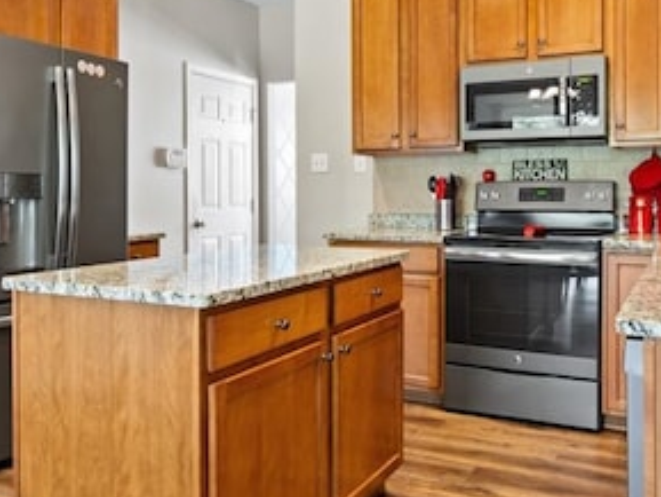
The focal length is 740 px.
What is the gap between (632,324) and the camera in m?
1.33

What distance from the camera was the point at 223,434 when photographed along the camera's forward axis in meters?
1.72

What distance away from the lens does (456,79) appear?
3945 millimetres

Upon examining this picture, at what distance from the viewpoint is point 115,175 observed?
3.42 m

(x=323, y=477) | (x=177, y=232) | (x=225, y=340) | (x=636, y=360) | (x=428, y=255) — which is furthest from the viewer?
(x=177, y=232)

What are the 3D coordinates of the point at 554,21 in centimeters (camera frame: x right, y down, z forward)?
(114, -116, 368)

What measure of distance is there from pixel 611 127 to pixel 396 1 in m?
1.36

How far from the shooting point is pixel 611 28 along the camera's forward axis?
140 inches

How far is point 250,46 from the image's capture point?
5980 mm

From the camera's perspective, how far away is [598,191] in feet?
12.7

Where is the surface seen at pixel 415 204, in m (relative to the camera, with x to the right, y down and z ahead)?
(0.51, -0.27, 4.44)

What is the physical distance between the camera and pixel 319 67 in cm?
468

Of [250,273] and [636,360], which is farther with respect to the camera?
[250,273]

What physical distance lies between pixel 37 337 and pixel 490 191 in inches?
110

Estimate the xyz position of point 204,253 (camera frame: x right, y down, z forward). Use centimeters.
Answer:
(-42, 1, 251)

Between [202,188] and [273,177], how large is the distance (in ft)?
3.01

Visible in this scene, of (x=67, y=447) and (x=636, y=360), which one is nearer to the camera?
(x=636, y=360)

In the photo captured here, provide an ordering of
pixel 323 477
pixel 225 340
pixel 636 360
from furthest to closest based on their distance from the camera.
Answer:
pixel 323 477
pixel 225 340
pixel 636 360

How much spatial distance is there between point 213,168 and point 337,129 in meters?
1.31

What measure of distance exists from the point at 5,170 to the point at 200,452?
1.80 meters

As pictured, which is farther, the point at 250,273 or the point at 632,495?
the point at 250,273

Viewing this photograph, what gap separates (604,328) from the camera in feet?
11.1

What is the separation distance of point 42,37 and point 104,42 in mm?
440
